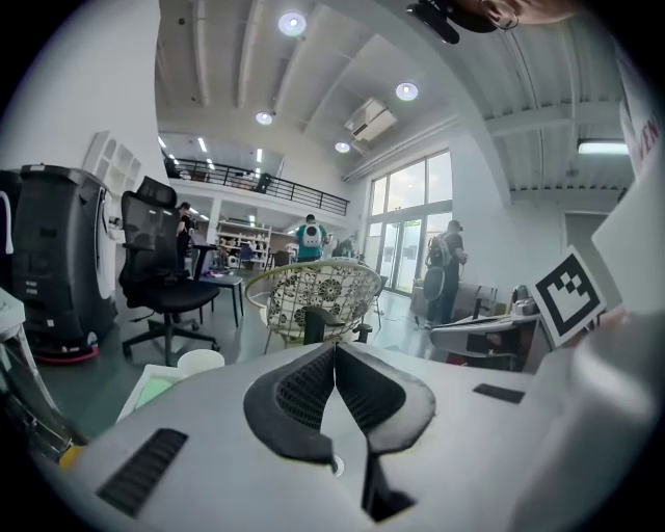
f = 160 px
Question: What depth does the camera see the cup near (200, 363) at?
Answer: ~187mm

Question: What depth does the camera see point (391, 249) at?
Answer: ~4920mm

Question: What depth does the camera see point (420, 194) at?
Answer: ~4036mm

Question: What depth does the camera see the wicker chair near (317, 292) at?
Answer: ~441mm

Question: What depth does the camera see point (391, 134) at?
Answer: ~4044mm

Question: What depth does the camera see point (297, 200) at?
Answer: ~5444mm

